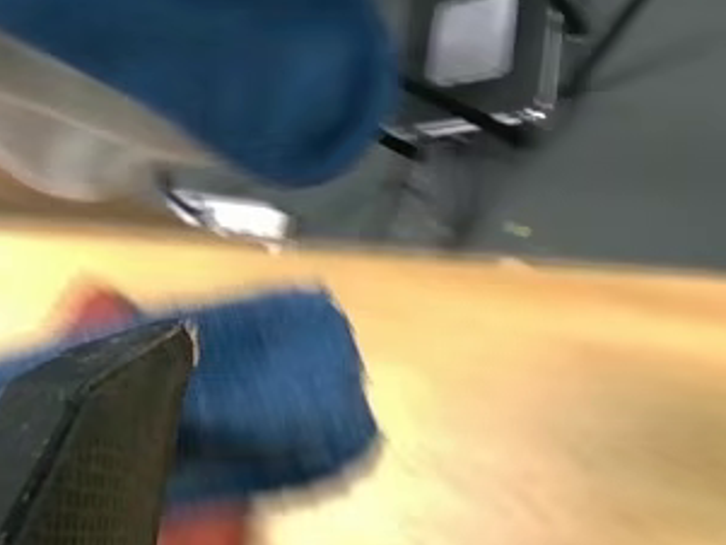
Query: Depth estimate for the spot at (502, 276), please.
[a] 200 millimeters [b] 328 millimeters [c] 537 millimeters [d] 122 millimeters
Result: b
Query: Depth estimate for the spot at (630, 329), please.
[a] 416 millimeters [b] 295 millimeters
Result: b
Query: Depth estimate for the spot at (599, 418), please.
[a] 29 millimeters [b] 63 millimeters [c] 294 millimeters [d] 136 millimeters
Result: c
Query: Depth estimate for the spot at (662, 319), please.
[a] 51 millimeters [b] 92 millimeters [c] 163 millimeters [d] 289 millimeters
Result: d
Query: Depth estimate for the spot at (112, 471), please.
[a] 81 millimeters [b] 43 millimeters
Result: a
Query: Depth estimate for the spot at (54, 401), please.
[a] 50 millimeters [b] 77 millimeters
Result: b
